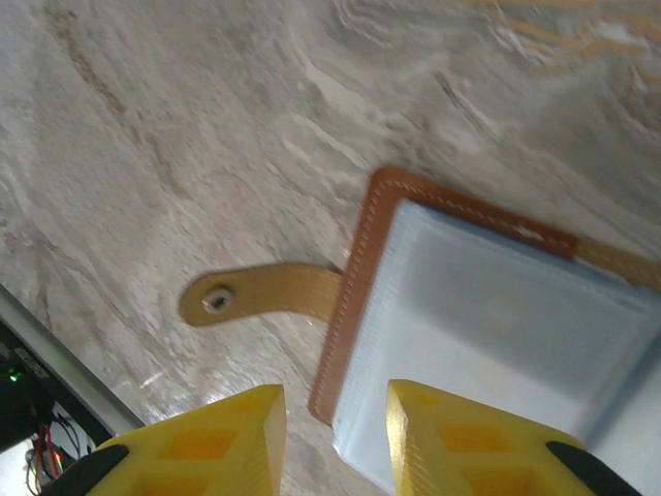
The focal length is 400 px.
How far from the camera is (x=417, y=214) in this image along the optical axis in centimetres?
11.3

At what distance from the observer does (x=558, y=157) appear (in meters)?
0.098

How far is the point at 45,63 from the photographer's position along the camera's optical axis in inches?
8.20

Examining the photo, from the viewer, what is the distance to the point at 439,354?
11.2 cm

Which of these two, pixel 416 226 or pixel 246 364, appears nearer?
pixel 416 226

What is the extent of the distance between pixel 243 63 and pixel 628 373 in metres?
0.145

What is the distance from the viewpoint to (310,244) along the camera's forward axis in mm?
146

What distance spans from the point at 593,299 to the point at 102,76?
212mm

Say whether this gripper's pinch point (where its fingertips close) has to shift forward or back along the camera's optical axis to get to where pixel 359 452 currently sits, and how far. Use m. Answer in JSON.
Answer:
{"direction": "forward", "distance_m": 0.046}

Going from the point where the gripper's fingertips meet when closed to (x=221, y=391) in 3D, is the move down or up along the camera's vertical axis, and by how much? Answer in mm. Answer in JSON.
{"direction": "down", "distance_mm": 36}

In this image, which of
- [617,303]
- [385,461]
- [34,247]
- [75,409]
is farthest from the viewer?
[75,409]

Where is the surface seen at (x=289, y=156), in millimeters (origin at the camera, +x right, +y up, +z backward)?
(-15, 32, -141)

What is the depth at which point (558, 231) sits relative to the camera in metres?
0.101

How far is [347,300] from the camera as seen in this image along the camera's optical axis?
0.137 meters

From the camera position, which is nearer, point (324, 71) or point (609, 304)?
point (609, 304)

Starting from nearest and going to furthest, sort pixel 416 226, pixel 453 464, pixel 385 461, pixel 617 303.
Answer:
pixel 453 464
pixel 617 303
pixel 416 226
pixel 385 461

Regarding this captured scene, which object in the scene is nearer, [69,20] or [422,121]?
[422,121]

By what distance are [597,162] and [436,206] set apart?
0.039 m

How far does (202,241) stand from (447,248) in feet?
0.375

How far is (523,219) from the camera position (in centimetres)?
10.5

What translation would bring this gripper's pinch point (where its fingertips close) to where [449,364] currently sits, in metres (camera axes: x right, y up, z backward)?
(0.032, 0.003, -0.018)

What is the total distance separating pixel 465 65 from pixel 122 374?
26.0cm

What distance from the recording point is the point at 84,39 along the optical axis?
0.611 feet

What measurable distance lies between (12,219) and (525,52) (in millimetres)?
332

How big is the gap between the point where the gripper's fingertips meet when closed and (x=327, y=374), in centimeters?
6.3

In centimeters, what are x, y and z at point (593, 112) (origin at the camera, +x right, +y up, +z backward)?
(6.0, 3.1, -9.2)

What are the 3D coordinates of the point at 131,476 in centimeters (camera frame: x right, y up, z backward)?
(-2.8, -3.2, -5.7)
